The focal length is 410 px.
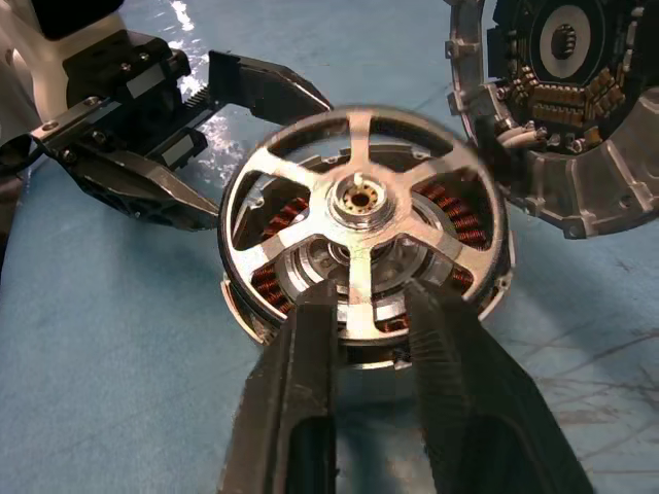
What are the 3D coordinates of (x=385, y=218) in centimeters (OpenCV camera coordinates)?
(1.6, -0.8, 10.5)

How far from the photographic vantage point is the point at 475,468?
61 mm

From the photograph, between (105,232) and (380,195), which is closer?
(380,195)

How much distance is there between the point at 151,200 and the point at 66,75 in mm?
75

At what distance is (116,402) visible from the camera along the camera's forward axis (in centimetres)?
14.7

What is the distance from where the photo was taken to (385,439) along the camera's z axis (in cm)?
12.1

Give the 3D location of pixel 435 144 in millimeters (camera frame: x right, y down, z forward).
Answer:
(33, -31, 121)

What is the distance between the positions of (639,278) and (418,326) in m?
0.105

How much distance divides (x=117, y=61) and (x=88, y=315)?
0.110 m

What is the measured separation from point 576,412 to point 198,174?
201 millimetres

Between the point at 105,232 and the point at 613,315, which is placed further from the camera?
the point at 105,232

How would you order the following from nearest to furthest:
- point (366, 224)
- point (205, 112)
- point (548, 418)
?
point (548, 418) < point (366, 224) < point (205, 112)

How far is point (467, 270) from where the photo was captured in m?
0.101

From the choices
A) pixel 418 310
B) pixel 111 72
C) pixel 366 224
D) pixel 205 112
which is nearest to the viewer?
pixel 418 310

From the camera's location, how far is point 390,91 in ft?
0.804

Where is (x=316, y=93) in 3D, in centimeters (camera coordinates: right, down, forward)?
(-0.4, -6.7, 17.4)

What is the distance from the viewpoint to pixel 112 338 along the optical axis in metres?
0.167

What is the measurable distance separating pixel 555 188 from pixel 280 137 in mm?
77

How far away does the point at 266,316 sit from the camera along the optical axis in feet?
0.343

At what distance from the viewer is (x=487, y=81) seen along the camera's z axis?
12.4 cm

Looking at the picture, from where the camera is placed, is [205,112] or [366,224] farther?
[205,112]

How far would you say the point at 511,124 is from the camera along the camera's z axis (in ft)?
0.388
